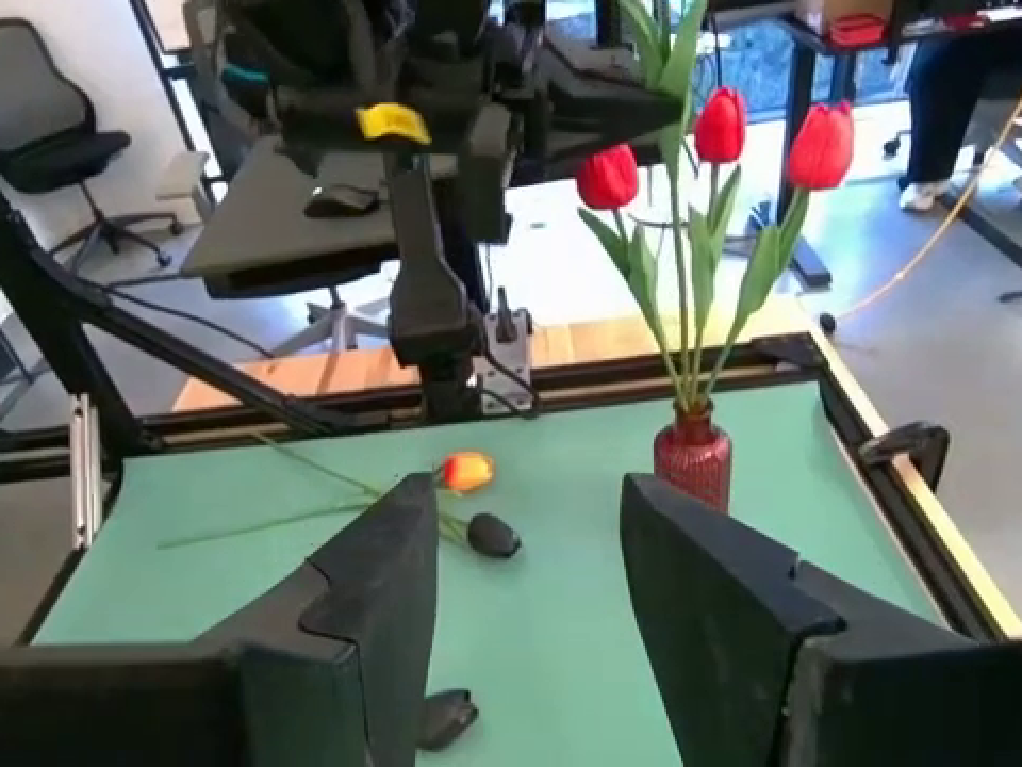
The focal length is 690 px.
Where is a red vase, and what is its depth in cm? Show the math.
Position in the image: (690, 439)
Endpoints: (654, 458), (731, 458)
Span in the image = 731 − 654 = 77 px
True span ≈ 5.6 cm
Distance = focal length × true span ÷ span in the image = 690 × 5.6 ÷ 77 = 50.2 cm
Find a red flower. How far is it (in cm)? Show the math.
Position in the image: (822, 145)
Endpoints: (819, 105), (819, 188)
Span in the image = 188 − 105 = 83 px
True span ≈ 4.5 cm
Distance = focal length × true span ÷ span in the image = 690 × 4.5 ÷ 83 = 37.4 cm
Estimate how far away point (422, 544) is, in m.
0.081
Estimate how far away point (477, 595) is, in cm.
55.8
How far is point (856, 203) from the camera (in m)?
2.765
